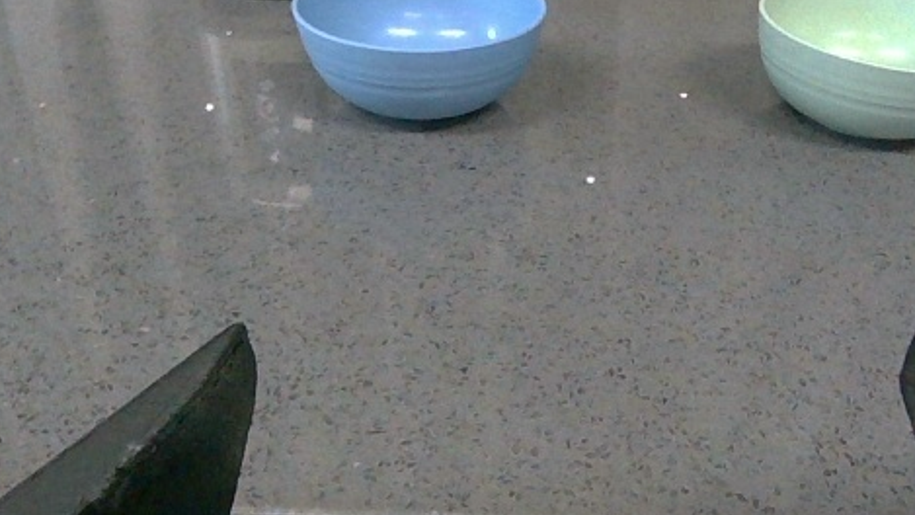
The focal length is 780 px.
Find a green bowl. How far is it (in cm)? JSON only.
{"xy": [835, 61], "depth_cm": 37.7}
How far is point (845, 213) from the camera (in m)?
0.362
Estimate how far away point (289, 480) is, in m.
0.229
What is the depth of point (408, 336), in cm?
28.0
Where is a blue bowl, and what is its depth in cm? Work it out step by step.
Pixel: (432, 57)
Opposite edges: (303, 40), (537, 40)
Apparent span = 537 - 303 = 234 px
True span: about 11.6 cm
Depth = focal length * true span / apparent span = 780 * 11.6 / 234 = 38.7 cm
